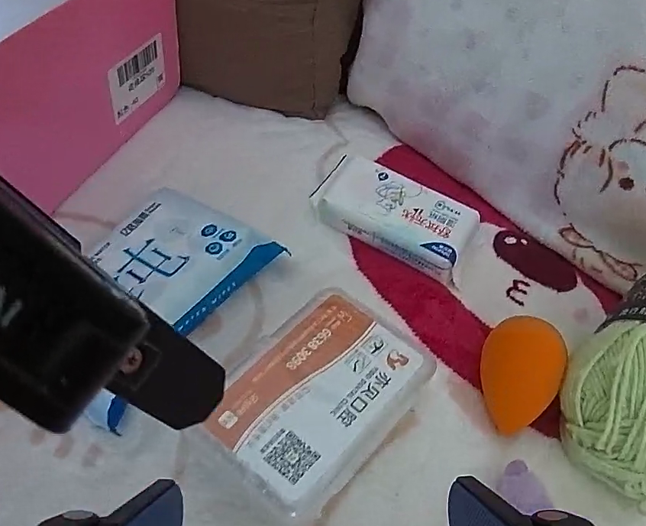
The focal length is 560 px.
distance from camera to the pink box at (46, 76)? around 24 centimeters
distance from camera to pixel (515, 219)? around 33 centimeters
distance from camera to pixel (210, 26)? around 34 centimeters
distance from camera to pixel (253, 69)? around 35 centimeters
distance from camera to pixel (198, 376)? around 12 centimeters
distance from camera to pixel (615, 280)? around 30 centimeters
